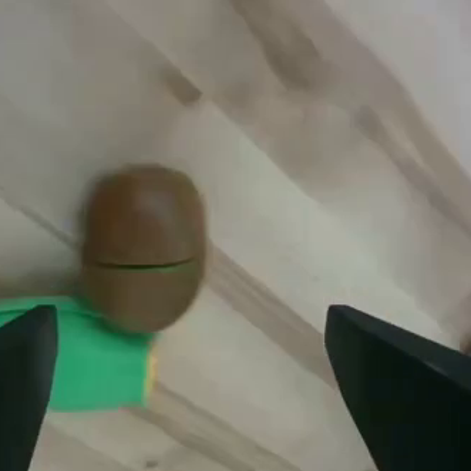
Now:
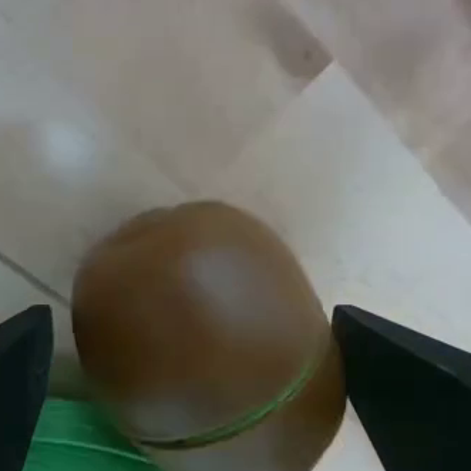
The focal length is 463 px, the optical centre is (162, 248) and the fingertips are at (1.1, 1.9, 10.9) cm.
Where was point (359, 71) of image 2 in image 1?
[224, 105]
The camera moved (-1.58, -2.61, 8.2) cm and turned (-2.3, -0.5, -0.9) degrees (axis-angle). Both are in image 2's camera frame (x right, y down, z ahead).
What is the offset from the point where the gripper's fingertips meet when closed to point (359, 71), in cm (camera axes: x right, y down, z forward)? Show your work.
In image 1: (224, 105)
Lens distortion: small
With the camera's turn undone = (224, 105) rotated by (2.3, 0.5, 0.9) degrees = (231, 85)
Disparity in x = 231 - 359 = -128 px
Pixels from centre = 231 - 162 = 69 px
Depth = (focal length * move right - pixels from centre * move ahead) / disparity = (463 * (-1.58) - 69 * 8.2) / (-128) = (-731.54 - 565.8) / (-128) = -1297.34 / (-128) = 10.1 cm
Right of the camera = (x - centre x) * depth / focal length = (359 - 162) * 10.1 / 463 = 4.3 cm
Down from the camera = (y - centre y) * depth / focal length = (71 - 248) * 10.1 / 463 = -3.9 cm
From the fingertips = (right, down, depth) - fingertips = (4.3, -3.9, 10.1) - (1.1, 1.9, 10.9) = (3.2, -5.8, -0.8) cm
Is that point where the fingertips would close? no
